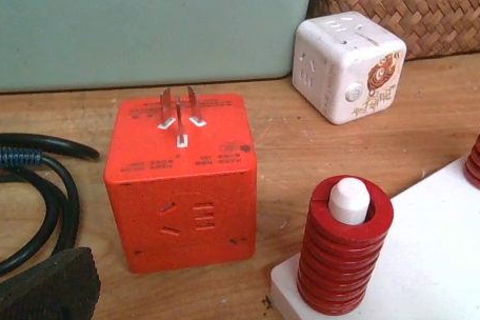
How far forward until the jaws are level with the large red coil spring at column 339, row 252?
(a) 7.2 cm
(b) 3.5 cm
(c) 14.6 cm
b
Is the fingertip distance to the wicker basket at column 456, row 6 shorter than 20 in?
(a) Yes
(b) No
a
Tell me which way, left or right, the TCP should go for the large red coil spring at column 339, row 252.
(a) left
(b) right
b
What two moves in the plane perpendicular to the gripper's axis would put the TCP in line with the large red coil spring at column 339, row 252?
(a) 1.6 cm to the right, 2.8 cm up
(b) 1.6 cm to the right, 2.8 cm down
b
